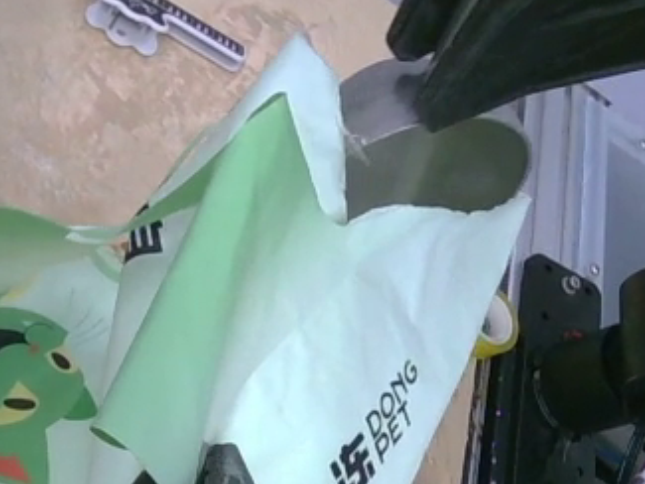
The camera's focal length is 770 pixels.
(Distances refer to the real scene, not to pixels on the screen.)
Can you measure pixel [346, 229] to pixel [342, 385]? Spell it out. four centimetres
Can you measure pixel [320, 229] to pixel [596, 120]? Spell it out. fifty-seven centimetres
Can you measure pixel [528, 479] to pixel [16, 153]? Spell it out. thirty-six centimetres
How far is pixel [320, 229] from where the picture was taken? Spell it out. nineteen centimetres
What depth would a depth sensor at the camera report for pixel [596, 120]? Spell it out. seventy centimetres
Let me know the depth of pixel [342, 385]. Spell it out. eighteen centimetres
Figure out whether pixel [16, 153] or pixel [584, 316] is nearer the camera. pixel [16, 153]
